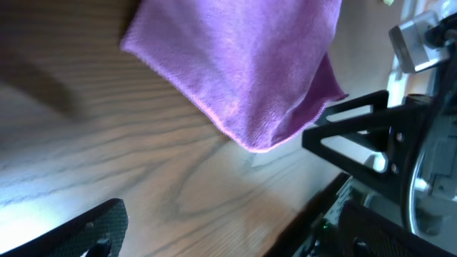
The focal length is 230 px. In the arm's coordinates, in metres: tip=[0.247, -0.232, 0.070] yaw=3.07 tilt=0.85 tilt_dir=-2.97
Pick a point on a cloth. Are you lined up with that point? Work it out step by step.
Cloth: at (243, 64)
Going straight down, the gripper lands at: (133, 157)
Offset right in the picture ~ 0.094 m
Offset up in the picture ~ 0.058 m
Picture right, in the arm's axes = (cos(yaw), sin(yaw)) = (cos(3.07), sin(3.07)) = (-0.997, 0.072)
Picture up, in the arm's axes = (-sin(yaw), cos(yaw)) = (-0.072, -0.997)
Move = offset right * picture right + offset up * picture up = 0.094 * (-0.997, 0.072) + 0.058 * (-0.072, -0.997) = (-0.098, -0.051) m
New position = tip + move = (0.247, -0.232) + (-0.098, -0.051) = (0.149, -0.283) m
Length of the move = sqrt((-0.098)**2 + (-0.051)**2) = 0.110 m
Lined up (within 0.02 m)? 0.110 >= 0.02, so no
